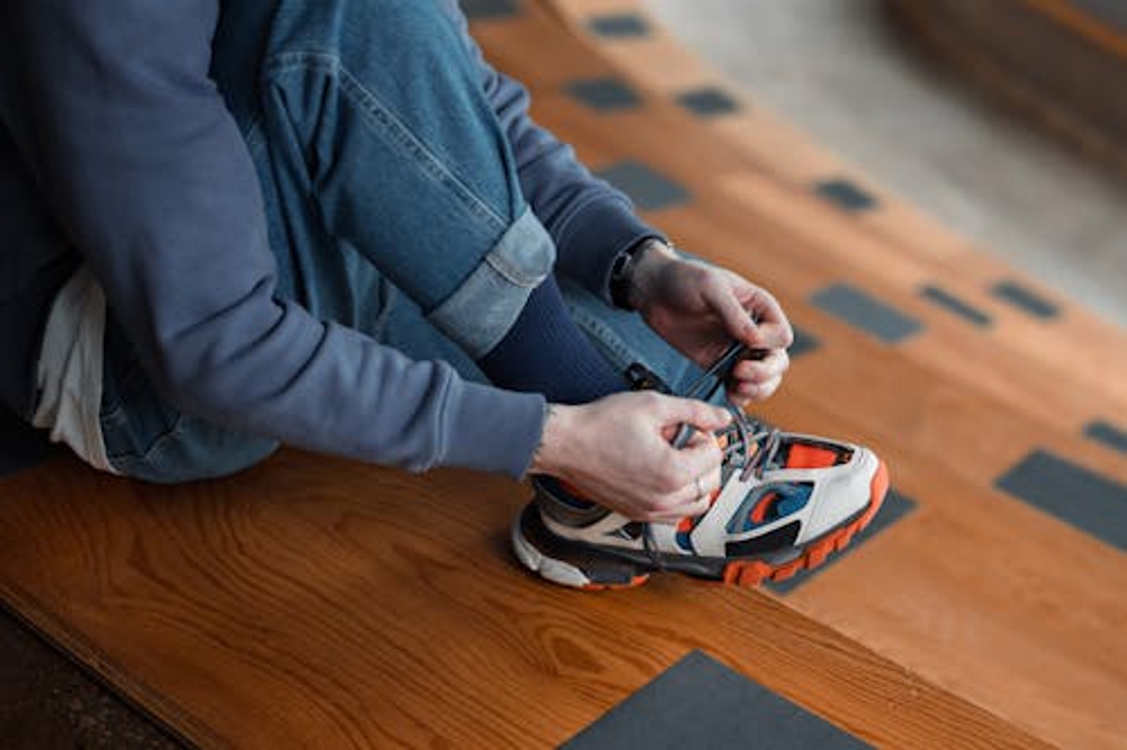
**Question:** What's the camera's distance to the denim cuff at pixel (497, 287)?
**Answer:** About 1.65 m from the camera.

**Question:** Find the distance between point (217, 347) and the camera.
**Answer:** Its depth is about 1.56 m.

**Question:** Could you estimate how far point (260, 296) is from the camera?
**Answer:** That's 1.57 m.

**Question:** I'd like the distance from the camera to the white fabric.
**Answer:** The depth is 1.73 m.

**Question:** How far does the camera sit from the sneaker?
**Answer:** Its depth is about 1.78 m.

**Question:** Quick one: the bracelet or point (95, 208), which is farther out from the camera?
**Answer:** The farther one is the bracelet.

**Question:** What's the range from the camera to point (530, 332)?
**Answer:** Estimated at 1.72 m.

